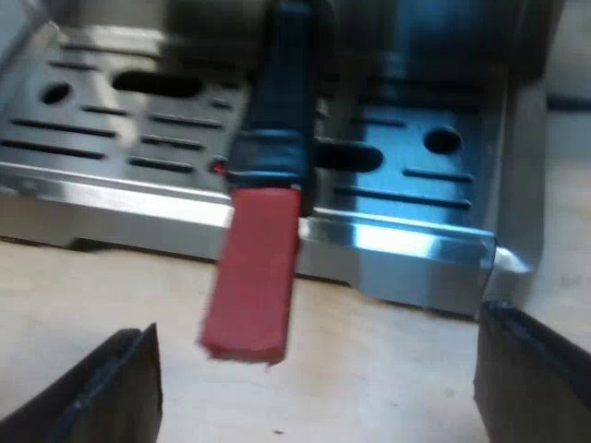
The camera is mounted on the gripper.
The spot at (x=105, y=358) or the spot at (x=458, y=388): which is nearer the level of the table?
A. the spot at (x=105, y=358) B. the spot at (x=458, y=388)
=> B.
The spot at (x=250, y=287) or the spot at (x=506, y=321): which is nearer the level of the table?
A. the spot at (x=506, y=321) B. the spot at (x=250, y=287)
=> B.
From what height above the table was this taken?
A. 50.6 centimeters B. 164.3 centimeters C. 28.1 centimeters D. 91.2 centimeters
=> C.
